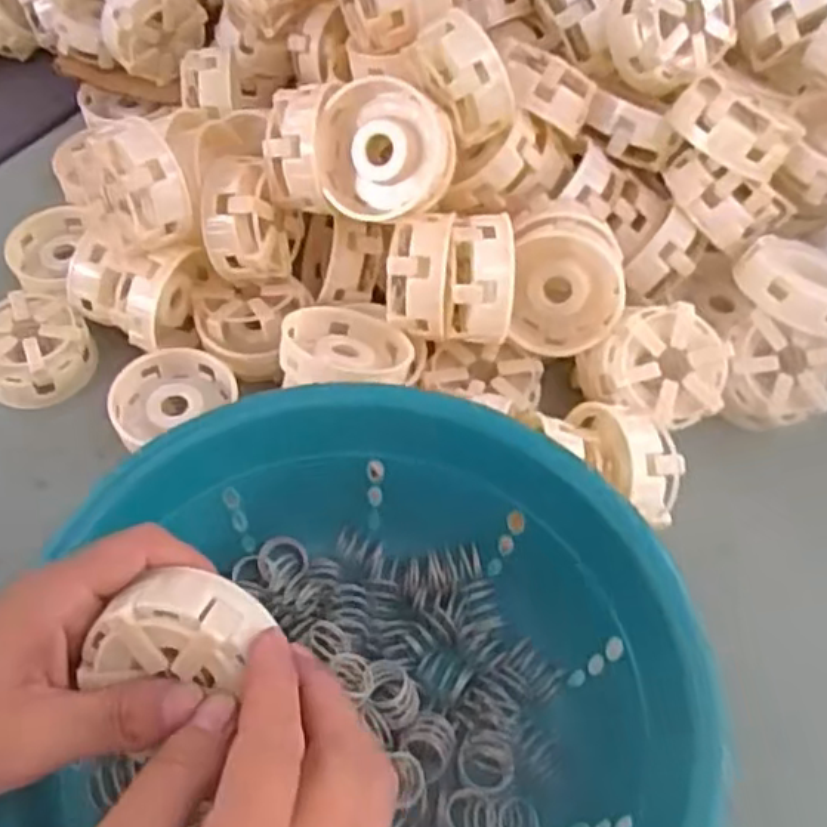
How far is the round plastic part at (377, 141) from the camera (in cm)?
46.0
